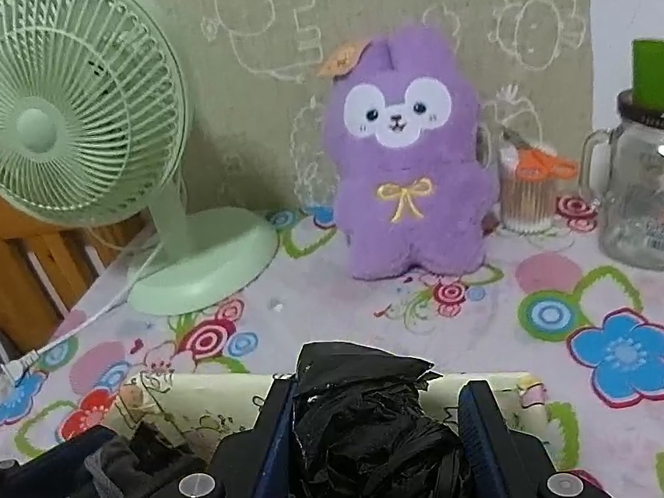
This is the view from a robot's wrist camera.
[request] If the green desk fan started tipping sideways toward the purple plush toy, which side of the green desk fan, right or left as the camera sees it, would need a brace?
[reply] right
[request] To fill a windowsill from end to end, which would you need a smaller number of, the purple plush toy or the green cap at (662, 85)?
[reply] the purple plush toy
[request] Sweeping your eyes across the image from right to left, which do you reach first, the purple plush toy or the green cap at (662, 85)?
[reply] the green cap
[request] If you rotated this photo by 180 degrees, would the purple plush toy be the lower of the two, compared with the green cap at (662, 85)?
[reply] no
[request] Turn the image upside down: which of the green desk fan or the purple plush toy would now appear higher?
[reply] the purple plush toy
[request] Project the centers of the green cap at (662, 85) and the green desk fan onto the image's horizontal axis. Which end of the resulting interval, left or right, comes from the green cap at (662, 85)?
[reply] right
